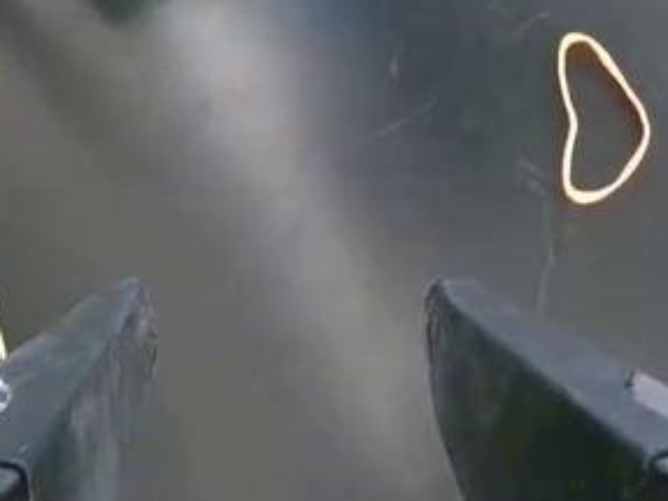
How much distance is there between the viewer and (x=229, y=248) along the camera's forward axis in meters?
0.36

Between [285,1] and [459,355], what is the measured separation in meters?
0.34

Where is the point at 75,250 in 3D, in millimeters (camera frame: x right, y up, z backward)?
(-132, 0, -378)

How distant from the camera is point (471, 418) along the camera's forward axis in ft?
0.31

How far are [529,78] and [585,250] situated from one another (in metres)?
0.08

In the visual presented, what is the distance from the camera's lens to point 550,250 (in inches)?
13.02

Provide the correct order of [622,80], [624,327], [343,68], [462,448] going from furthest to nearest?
[343,68]
[622,80]
[624,327]
[462,448]

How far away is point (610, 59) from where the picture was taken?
0.35 metres

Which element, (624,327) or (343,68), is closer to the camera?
(624,327)

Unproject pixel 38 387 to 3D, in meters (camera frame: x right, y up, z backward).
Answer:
(-0.028, -0.013, -0.069)

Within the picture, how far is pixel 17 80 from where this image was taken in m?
0.42

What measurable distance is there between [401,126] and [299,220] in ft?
0.21

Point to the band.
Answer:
(601, 122)

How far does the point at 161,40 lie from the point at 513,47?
0.603ft

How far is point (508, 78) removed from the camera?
35.6 centimetres

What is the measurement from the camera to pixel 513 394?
0.08 m

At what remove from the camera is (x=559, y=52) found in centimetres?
35.4

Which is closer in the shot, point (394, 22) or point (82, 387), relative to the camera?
point (82, 387)
